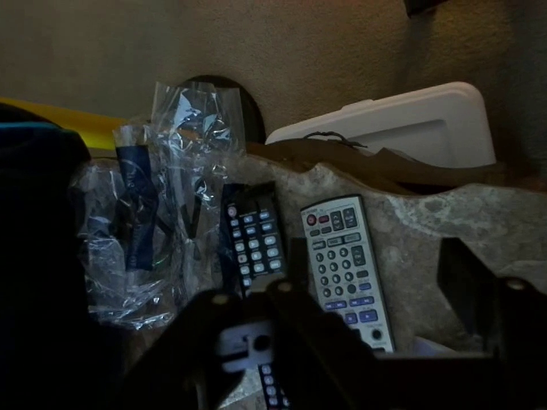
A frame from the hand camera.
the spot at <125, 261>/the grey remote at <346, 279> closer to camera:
The grey remote at <346, 279>.
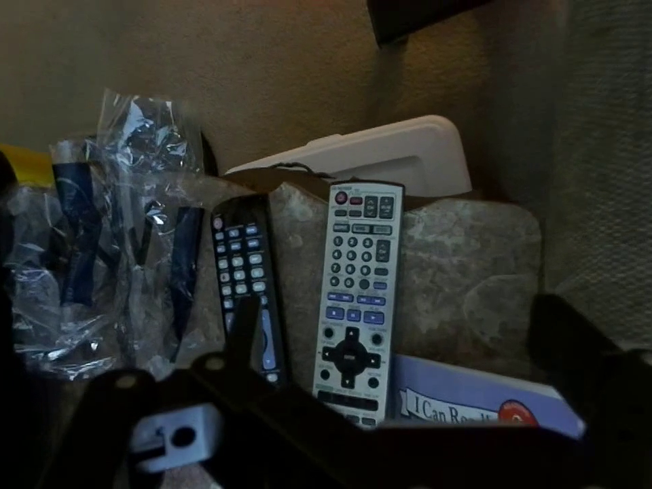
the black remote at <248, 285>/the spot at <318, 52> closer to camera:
The black remote at <248, 285>.
